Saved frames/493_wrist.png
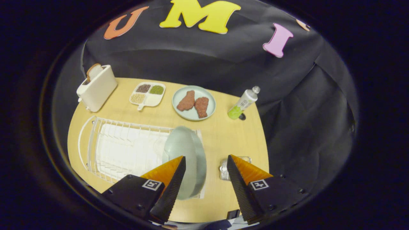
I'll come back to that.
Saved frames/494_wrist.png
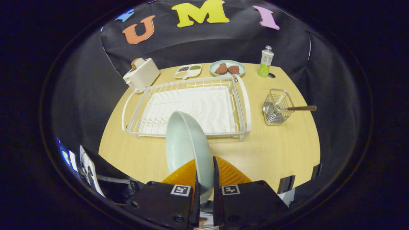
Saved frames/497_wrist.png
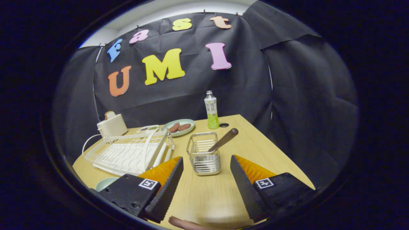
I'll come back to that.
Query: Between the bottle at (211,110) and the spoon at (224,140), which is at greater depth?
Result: bottle
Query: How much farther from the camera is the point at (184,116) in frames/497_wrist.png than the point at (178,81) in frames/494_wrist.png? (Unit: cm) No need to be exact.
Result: 39
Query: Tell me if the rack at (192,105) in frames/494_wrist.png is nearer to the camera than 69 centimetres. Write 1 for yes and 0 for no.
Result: 1
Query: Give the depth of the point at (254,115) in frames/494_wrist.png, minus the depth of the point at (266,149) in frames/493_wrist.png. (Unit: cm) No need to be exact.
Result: -11
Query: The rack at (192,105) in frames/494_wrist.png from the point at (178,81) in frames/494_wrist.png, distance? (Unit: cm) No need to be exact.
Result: 14
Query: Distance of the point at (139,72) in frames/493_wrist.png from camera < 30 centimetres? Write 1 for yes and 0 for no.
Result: 0
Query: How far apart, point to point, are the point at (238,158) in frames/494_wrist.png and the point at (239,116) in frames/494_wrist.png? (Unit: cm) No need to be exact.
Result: 16
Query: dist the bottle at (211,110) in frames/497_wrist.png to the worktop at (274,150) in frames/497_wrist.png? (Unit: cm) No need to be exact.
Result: 35
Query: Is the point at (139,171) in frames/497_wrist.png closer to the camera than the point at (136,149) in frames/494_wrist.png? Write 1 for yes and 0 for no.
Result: 1
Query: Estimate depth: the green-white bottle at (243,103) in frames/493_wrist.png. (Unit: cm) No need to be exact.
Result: 42
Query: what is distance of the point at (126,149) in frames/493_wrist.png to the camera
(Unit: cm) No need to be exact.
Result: 27
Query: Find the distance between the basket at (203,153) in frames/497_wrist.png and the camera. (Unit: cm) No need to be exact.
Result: 20
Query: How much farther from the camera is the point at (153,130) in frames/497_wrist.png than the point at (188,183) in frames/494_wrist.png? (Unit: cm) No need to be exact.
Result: 50
